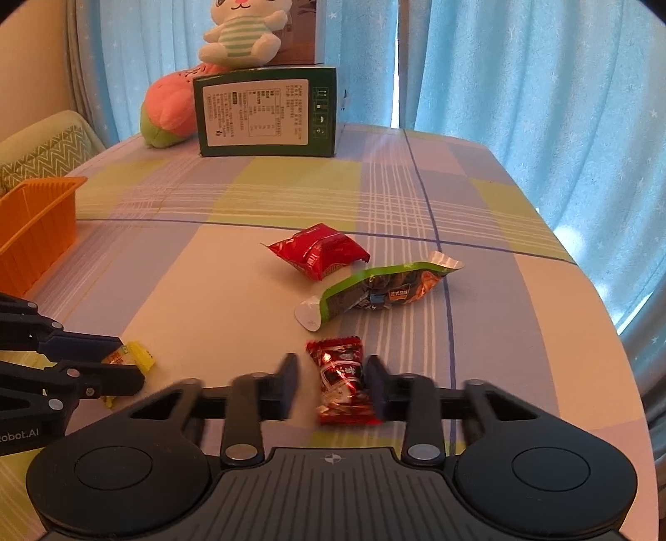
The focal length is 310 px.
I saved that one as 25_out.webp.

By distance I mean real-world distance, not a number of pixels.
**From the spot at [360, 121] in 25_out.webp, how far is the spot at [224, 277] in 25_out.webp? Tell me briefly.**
~20.9 inches

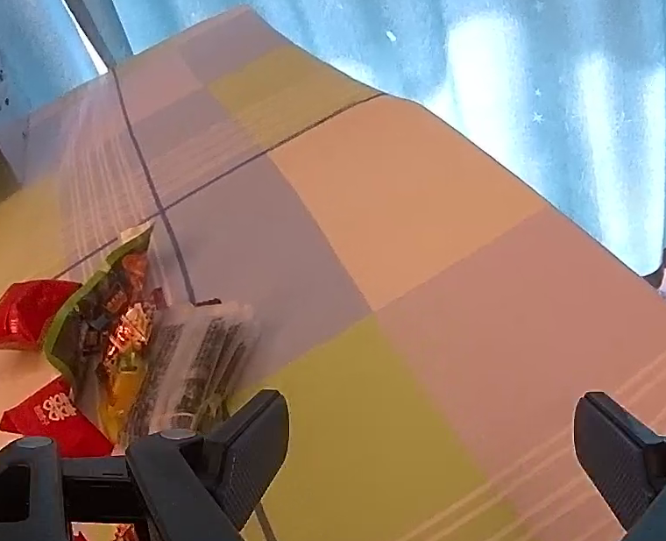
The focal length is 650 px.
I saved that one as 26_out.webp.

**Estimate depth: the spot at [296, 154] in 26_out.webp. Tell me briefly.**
16.3 inches from the camera.

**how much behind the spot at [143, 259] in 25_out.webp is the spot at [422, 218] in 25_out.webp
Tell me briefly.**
Close to 2.1 inches.

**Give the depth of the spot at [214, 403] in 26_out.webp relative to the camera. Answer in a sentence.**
That's 10.4 inches.

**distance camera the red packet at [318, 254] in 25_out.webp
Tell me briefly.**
8.1 inches from the camera.

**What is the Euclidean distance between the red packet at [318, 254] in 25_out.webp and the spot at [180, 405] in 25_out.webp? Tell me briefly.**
roughly 5.8 inches

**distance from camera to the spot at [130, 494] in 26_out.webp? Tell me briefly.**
Depth: 3.5 inches.

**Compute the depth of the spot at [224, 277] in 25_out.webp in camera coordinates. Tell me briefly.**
Depth: 8.9 inches.

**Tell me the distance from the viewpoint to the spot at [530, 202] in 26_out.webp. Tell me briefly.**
About 12.1 inches.

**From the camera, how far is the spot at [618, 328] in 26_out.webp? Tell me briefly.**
About 9.2 inches.

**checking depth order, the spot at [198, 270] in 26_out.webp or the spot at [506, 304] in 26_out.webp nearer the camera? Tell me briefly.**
Going with the spot at [506, 304] in 26_out.webp.

